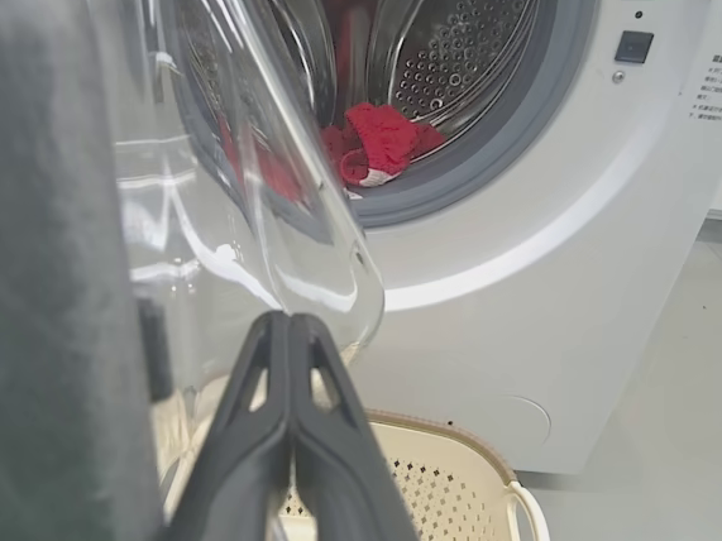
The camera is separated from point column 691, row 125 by 46.2 centimetres.
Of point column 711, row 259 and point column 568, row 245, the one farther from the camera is point column 711, row 259.
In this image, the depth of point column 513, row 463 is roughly 66.7 centimetres.
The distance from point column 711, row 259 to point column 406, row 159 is 92.0 centimetres.
